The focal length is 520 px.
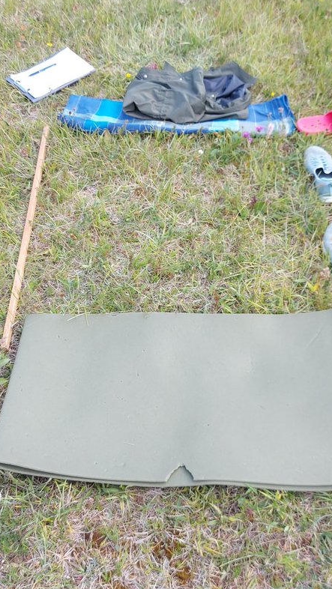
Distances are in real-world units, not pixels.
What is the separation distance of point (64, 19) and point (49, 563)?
3.28m

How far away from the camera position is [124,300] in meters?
2.18

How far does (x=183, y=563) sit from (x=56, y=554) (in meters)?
0.39

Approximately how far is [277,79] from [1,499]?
2.57 metres

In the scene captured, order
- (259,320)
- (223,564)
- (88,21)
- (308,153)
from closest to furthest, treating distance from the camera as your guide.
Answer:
(223,564) → (259,320) → (308,153) → (88,21)

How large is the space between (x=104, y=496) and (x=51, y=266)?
1039 mm

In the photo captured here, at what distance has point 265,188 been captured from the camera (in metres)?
2.51

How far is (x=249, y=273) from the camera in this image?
2.22 m

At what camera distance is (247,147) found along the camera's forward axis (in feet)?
8.69

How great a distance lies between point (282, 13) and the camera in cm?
343

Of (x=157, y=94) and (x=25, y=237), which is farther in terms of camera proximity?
(x=157, y=94)

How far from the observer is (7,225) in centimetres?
247

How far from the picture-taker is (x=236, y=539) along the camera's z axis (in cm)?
160

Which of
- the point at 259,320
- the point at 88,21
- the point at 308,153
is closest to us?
the point at 259,320

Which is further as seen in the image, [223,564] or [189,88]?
[189,88]

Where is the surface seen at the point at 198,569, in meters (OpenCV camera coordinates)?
(0.10, 0.82, 1.56)

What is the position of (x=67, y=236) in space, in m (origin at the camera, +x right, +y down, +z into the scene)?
(-0.46, -0.27, 2.41)

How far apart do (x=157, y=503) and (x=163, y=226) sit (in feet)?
4.01

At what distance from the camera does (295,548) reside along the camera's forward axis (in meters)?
1.57

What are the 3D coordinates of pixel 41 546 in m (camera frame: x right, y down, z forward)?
(-0.38, 0.77, 1.61)

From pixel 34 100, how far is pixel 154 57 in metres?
0.80

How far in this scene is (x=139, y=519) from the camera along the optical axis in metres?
1.65

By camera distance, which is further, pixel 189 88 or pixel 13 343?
pixel 189 88
